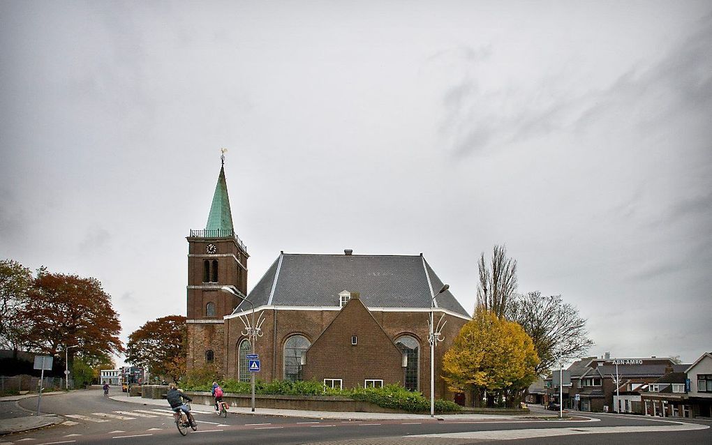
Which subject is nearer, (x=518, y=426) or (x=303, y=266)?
(x=518, y=426)

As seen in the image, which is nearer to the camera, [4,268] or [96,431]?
[96,431]

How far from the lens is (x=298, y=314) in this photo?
167ft

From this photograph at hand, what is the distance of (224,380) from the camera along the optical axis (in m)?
48.6

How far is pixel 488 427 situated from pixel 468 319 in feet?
93.0

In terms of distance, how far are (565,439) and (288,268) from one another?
119 feet

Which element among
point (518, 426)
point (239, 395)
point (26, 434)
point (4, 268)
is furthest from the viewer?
point (4, 268)

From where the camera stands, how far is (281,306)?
50.7 meters

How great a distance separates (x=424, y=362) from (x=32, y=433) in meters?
32.9

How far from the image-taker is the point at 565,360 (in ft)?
205

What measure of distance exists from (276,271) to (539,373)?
93.1 feet

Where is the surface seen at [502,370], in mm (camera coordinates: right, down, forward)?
(10324, 10422, 43688)

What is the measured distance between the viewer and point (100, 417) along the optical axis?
28.4m

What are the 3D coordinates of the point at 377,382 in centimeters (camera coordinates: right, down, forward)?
(155, 1164, 4497)

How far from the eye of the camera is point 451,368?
1766 inches

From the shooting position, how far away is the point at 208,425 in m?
24.9

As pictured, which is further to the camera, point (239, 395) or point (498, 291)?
point (498, 291)

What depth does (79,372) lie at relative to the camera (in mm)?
79250

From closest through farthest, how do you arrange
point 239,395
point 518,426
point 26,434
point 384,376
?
point 26,434, point 518,426, point 239,395, point 384,376

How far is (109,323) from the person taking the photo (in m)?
70.1

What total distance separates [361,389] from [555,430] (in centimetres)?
1285

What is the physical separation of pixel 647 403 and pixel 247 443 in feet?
237

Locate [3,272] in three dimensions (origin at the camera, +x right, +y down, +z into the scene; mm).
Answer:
(-35885, 5076, 62938)
